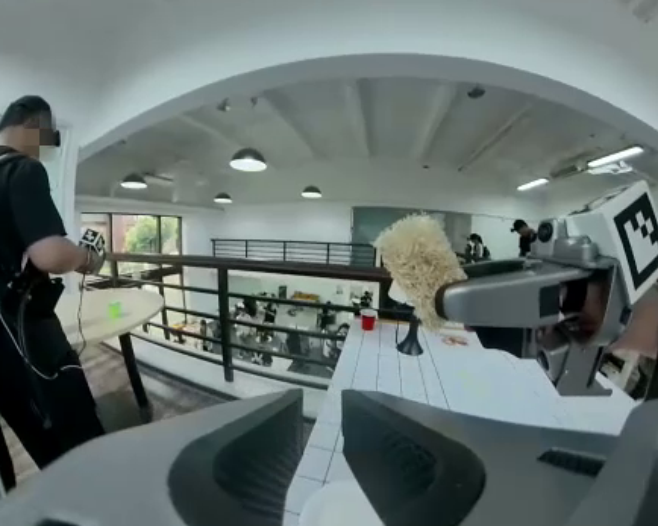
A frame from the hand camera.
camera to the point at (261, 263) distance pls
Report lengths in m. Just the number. 1.31
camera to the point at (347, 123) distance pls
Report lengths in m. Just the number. 4.75
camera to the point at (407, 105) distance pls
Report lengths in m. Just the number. 3.92
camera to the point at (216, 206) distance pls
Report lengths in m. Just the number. 6.68
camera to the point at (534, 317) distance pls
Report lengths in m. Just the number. 0.10
